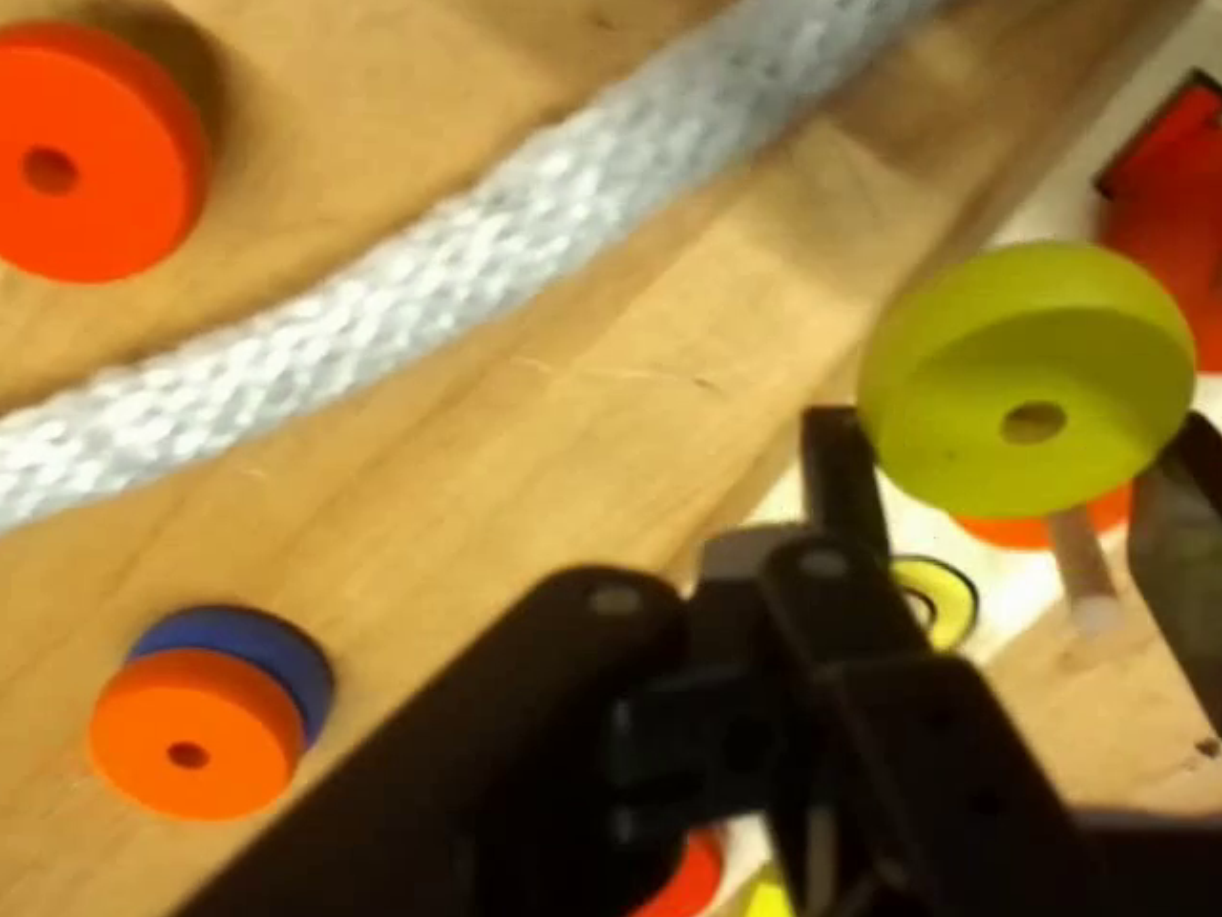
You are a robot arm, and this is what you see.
Which direction must the yellow disc at (1028, 339) be moved, horizontally, to be centred in the photograph? left
Does the width of the yellow disc at (1028, 339) fall short of 6 cm? True or false? true
